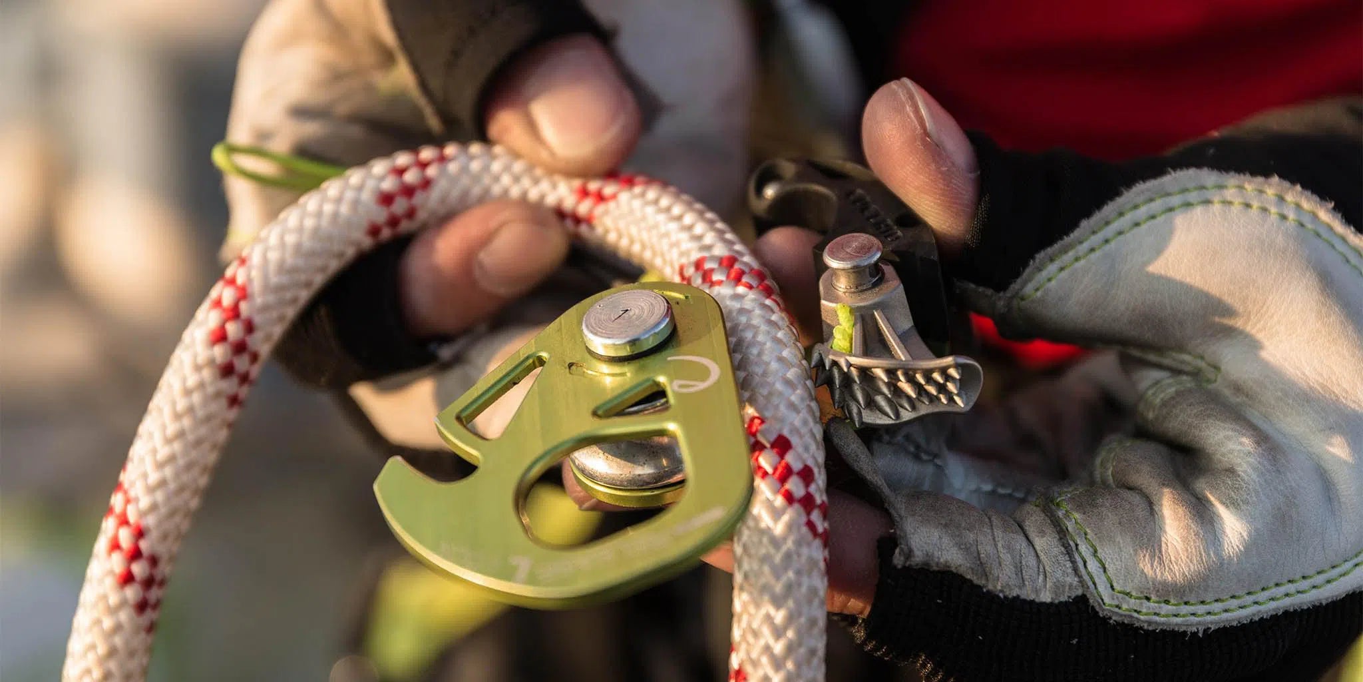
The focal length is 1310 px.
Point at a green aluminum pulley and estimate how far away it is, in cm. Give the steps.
Pixel: (573, 419)
Opposite edges: (431, 566), (725, 348)
Span in the image = √((725 − 431)² + (566 − 348)²) = 366 px
Actual span ≈ 5.0 cm
Depth = focal length × actual span ÷ span in the image = 1310 × 5.0 ÷ 366 = 17.9 cm
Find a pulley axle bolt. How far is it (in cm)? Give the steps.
Pixel: (627, 325)
Opposite edges: (582, 337), (671, 311)
Span in the image = √((671 − 582)² + (337 − 311)²) = 93 px
Actual span ≈ 1.3 cm
Depth = focal length × actual span ÷ span in the image = 1310 × 1.3 ÷ 93 = 18.3 cm
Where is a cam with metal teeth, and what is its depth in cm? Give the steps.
Pixel: (882, 344)
Opposite edges: (825, 248), (923, 413)
Span in the image = √((923 − 825)² + (413 − 248)²) = 192 px
Actual span ≈ 2.8 cm
Depth = focal length × actual span ÷ span in the image = 1310 × 2.8 ÷ 192 = 19.1 cm
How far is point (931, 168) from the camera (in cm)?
19.5
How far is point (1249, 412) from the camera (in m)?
0.200
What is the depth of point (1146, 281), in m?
0.201
